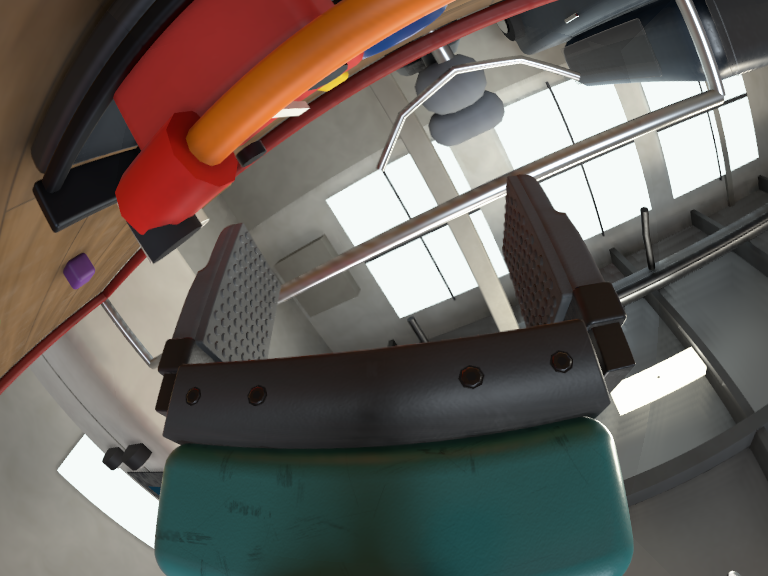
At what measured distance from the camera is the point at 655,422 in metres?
2.596

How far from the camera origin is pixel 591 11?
1.578m

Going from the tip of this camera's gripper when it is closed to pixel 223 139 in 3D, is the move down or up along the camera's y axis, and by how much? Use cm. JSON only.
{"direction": "up", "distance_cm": 3.0}

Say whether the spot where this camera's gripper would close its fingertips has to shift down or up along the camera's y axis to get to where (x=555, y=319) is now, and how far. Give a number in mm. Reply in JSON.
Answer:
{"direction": "down", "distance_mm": 28}

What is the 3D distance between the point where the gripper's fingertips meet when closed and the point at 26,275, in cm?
44.3

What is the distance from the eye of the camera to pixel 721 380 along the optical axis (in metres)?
2.172

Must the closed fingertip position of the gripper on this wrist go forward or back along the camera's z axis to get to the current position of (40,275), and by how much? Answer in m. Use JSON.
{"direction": "forward", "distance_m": 0.174}

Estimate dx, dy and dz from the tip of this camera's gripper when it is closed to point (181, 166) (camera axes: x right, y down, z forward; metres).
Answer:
(-0.065, -0.021, -0.032)

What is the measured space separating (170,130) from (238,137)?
0.025m

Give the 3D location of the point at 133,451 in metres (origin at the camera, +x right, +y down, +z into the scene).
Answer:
(-1.050, 0.685, 1.096)

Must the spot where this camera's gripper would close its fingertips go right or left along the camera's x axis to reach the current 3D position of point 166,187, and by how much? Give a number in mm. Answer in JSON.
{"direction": "left", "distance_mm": 74}

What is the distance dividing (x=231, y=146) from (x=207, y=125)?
1.2 cm

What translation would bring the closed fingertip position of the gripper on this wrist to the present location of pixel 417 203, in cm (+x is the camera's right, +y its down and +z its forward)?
(49.3, -121.9, 489.8)

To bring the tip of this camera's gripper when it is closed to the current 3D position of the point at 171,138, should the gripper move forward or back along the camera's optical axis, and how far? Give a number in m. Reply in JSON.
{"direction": "back", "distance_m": 0.034}

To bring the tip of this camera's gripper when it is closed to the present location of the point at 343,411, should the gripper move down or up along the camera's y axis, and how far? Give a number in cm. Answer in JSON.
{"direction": "down", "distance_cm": 4.3}

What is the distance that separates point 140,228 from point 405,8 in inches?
4.79

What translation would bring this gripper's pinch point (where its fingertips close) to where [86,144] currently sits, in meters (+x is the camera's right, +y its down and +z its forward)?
(-0.175, -0.066, 0.013)

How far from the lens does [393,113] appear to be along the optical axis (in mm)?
3008

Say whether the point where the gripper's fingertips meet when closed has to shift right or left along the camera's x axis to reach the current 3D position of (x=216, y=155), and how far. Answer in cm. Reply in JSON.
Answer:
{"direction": "left", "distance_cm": 5.7}

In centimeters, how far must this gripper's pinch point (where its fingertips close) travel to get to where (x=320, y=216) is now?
547.8
